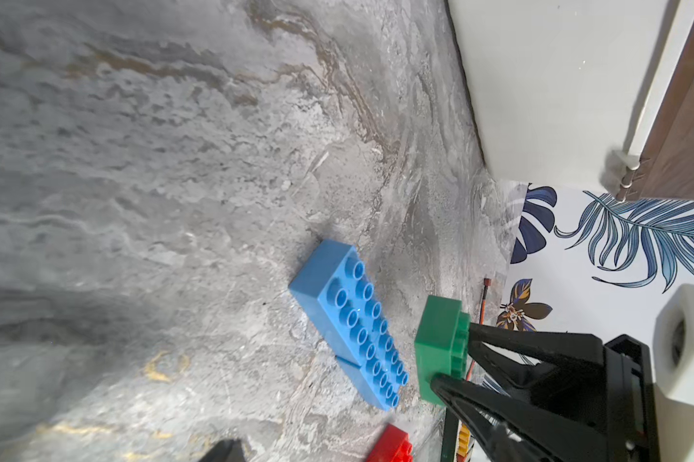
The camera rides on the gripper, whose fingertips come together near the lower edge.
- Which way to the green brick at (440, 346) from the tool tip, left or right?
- Easy: right.
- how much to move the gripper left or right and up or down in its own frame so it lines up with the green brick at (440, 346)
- You'd move 4.2 centimetres to the right and 3.3 centimetres down.
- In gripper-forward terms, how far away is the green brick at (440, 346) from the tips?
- 9.0 centimetres in the pointing direction.
